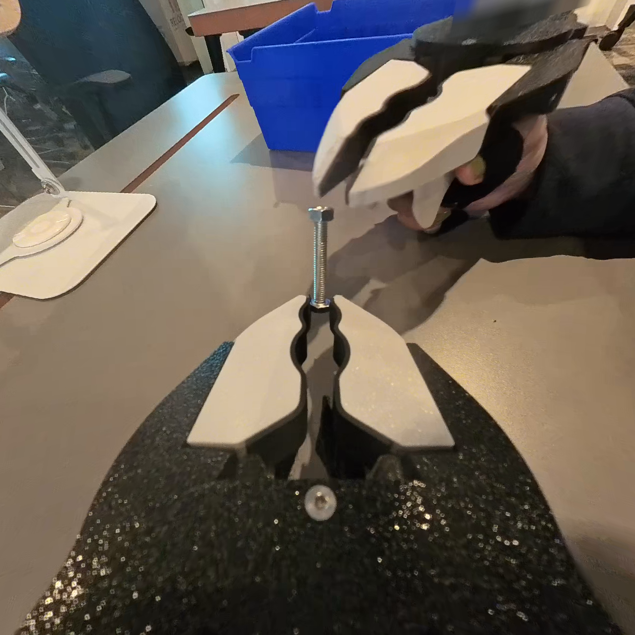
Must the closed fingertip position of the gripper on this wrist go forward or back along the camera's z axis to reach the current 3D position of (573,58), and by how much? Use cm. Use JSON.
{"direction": "back", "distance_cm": 3.8}

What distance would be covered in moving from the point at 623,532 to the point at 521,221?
0.18 meters

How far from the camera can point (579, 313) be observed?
0.17 meters

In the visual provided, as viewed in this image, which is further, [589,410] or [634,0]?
[634,0]

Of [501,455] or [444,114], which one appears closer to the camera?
[501,455]

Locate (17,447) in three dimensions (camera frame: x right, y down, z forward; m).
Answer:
(-0.195, 0.084, 0.173)

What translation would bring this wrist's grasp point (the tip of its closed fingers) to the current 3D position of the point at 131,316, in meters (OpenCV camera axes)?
(-0.158, 0.008, 0.082)

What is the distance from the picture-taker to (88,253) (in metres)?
0.28

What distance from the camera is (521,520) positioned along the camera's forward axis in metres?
0.05

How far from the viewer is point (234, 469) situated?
0.06 meters

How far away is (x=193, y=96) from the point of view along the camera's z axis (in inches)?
22.02

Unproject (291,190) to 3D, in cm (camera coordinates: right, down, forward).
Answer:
(-3.0, -14.4, 30.2)

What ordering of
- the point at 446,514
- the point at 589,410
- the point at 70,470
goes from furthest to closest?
the point at 70,470, the point at 589,410, the point at 446,514

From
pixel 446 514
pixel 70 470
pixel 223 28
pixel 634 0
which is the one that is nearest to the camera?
pixel 446 514

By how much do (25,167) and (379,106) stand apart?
3.28 m

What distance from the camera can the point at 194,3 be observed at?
2.90m

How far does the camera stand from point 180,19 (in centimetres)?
292.4

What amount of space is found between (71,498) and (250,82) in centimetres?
39.9

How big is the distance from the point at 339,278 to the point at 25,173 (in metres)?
3.18

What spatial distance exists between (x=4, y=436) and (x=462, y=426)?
10.84 inches

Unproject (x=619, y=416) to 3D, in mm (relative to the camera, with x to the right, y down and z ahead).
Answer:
(154, 51, 136)

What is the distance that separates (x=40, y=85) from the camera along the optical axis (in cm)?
243.4

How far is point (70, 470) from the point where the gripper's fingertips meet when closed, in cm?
18.0

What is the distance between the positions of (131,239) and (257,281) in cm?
17.3

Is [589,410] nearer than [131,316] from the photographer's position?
Yes

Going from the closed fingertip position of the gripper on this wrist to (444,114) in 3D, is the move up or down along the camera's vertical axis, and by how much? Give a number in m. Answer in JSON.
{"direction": "up", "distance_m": 0.066}

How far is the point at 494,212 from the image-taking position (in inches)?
8.98
